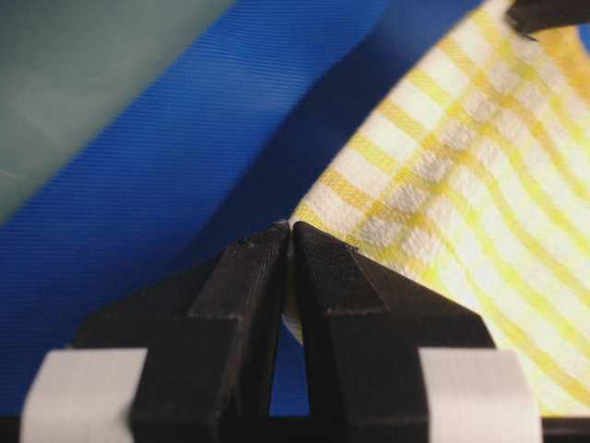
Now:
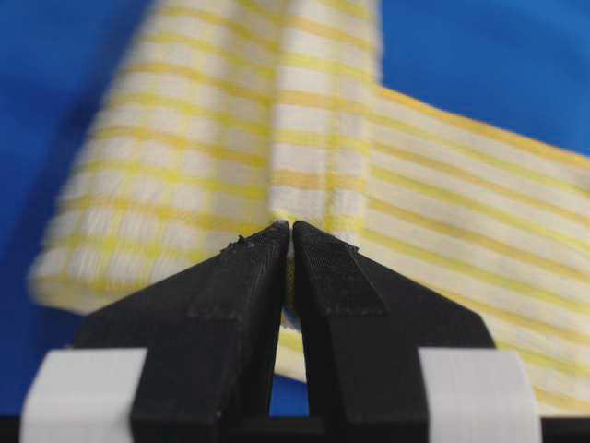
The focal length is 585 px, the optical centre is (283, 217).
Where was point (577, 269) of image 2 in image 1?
out of view
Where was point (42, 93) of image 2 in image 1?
out of view
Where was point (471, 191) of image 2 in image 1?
out of view
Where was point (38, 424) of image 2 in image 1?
on the gripper
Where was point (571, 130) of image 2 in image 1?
out of view
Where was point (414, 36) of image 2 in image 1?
out of view
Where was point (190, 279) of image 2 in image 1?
on the gripper
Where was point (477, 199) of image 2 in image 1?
out of view
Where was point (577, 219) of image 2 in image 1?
out of view
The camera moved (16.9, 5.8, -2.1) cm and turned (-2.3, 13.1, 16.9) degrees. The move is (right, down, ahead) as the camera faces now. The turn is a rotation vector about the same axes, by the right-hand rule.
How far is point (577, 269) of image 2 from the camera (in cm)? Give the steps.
In image 1: out of view, so can't triangulate
Estimated depth ≈ 23.7 cm
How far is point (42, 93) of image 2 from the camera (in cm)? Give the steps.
In image 1: out of view, so can't triangulate
Estimated depth ≈ 22.5 cm
